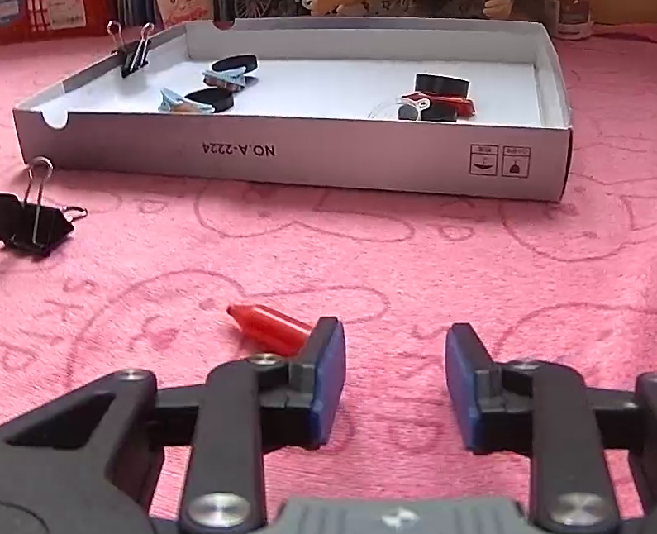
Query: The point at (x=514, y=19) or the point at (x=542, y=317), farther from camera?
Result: the point at (x=514, y=19)
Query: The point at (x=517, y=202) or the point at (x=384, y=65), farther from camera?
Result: the point at (x=384, y=65)
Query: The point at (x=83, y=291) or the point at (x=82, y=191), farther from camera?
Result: the point at (x=82, y=191)
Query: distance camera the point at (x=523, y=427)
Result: 4 inches
